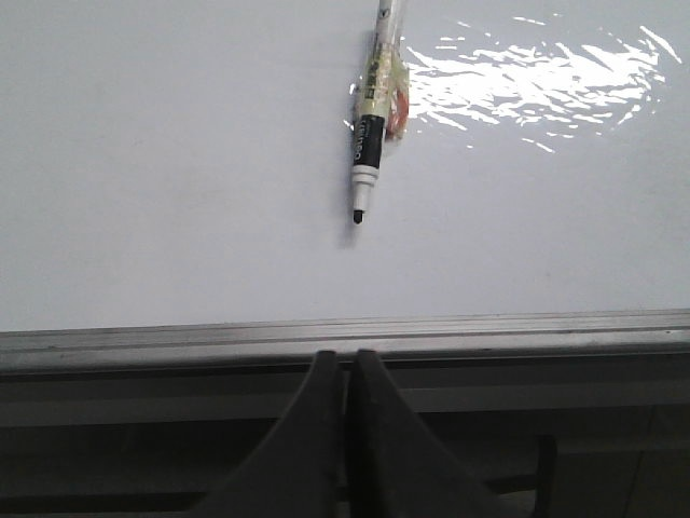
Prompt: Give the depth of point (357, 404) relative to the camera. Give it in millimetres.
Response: 93 millimetres

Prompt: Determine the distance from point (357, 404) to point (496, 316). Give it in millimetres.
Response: 205 millimetres

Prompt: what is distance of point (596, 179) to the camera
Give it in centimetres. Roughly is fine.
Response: 30 centimetres

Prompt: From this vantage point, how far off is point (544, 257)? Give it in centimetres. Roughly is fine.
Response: 29 centimetres

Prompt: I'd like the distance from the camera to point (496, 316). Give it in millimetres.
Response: 282 millimetres

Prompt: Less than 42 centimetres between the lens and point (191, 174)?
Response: Yes

